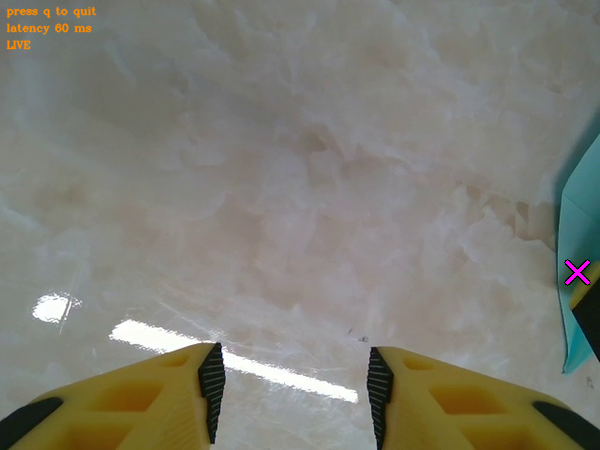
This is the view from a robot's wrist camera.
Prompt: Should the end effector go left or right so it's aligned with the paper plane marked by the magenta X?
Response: Right.

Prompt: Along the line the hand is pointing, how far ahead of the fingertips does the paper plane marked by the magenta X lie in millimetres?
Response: About 130 millimetres.

